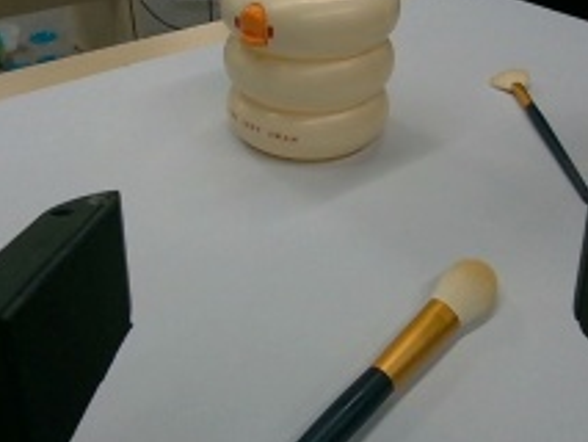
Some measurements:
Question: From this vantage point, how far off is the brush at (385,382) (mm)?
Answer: ~226 millimetres

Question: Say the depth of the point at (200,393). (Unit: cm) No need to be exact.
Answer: ~23 centimetres

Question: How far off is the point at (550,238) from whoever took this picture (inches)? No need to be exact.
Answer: ~12 inches

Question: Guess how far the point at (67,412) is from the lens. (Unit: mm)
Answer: ~79 millimetres

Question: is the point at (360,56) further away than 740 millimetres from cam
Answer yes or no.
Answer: No

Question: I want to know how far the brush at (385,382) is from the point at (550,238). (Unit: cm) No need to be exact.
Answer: ~14 centimetres

